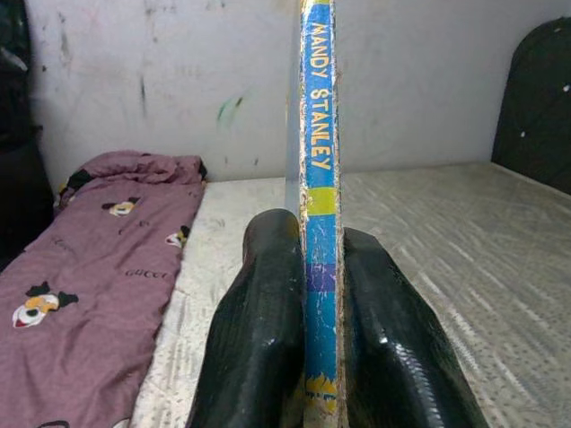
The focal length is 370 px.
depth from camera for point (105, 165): 133.8 cm.
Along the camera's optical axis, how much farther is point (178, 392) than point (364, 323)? 52.7 cm.
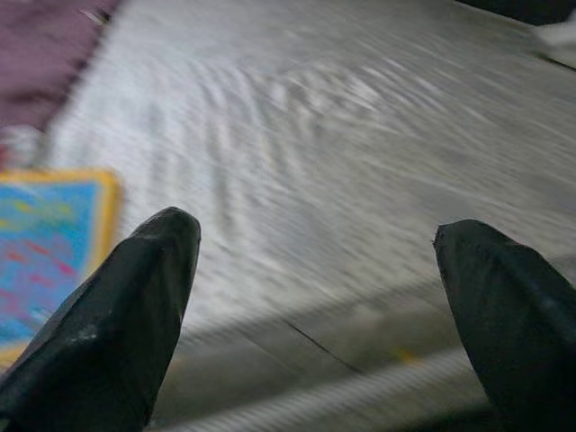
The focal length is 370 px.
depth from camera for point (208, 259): 31.0 cm.
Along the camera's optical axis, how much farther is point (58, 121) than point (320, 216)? 13.1 cm.
